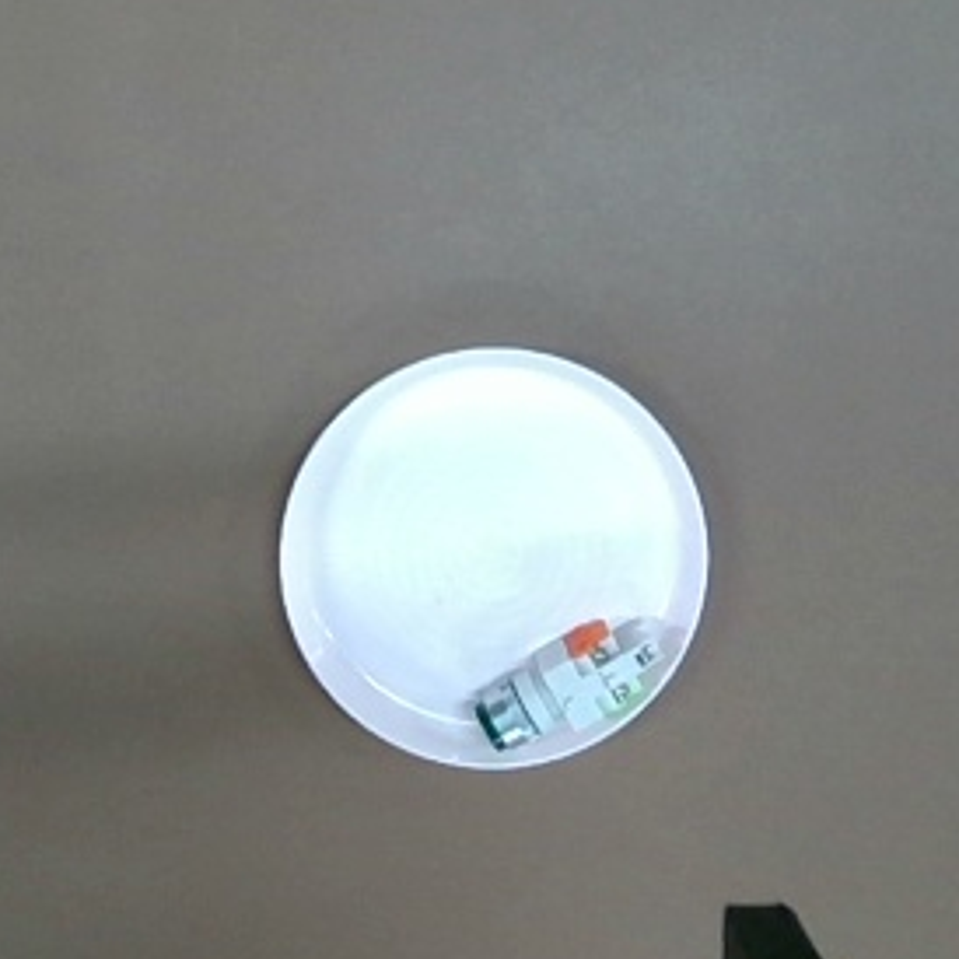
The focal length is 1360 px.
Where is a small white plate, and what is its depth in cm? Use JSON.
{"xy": [495, 498], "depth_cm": 59.4}
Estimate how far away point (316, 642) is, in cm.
59.3
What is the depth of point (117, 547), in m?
0.602
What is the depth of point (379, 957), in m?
0.622
